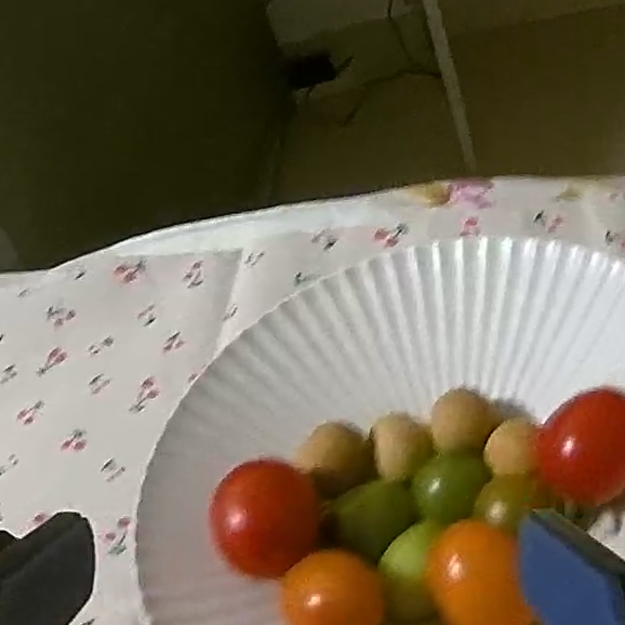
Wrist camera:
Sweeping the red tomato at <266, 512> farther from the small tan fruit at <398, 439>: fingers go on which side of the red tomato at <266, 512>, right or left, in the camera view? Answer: right
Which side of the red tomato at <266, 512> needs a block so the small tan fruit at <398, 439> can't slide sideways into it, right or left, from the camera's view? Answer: right
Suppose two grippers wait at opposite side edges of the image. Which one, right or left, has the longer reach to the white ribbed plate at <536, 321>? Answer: left
